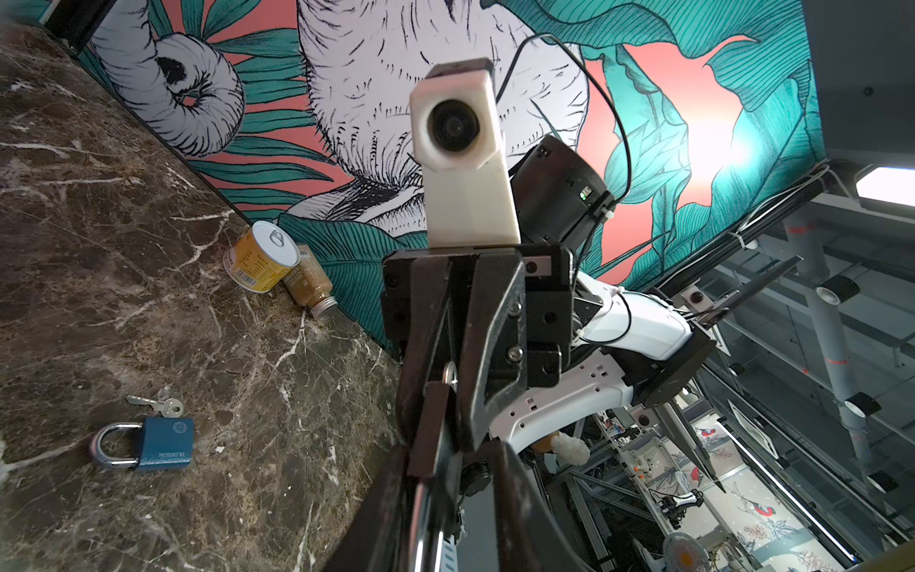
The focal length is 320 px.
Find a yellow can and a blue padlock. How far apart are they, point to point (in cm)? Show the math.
Yellow can: at (262, 257), depth ≈ 42.7 cm
Blue padlock: at (167, 434), depth ≈ 26.2 cm
Offset in the image plane ≈ 14.5 cm
Depth offset = 42.7 - 26.2 = 16.5 cm
Total distance = √(offset in the image plane² + depth offset²) = √(14.5² + 16.5²) = 22.0 cm
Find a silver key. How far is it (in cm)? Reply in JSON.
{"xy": [169, 406], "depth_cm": 28.7}
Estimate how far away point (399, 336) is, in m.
0.178
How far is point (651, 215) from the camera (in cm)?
68.3
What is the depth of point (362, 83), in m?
0.548
